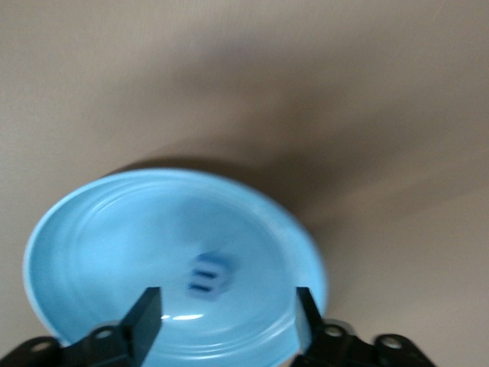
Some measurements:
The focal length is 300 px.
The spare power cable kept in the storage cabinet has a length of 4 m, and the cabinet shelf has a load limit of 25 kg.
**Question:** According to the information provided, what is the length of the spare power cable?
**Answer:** The length is 4 m.

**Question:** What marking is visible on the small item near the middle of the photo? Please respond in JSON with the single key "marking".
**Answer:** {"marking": "two short dark bars"}

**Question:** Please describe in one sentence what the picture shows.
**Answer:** A round, light blue plate holding a small blue object sits on a plain beige surface, with black gripper fingers in the foreground.

**Question:** how much further does the gripper need to advance to be level with the blue plate at (92, 251)
I need it in centimetres. Tell me briefly.
**Answer:** Looks like 4.0cm.

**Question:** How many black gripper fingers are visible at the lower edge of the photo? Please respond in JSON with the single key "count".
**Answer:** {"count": 2}

**Question:** What's the lateral misalignment of the blue plate at (92, 251) relative to the jaws, in centimetres? Reply in plain English.
**Answer:** 9.7cm to the left to line up with the blue plate at (92, 251).

**Question:** Along the gripper's own up/down axis, how far is the blue plate at (92, 251) from the gripper's pointing line, in centimetres? Tell me briefly.
**Answer:** It's 1.4cm up.

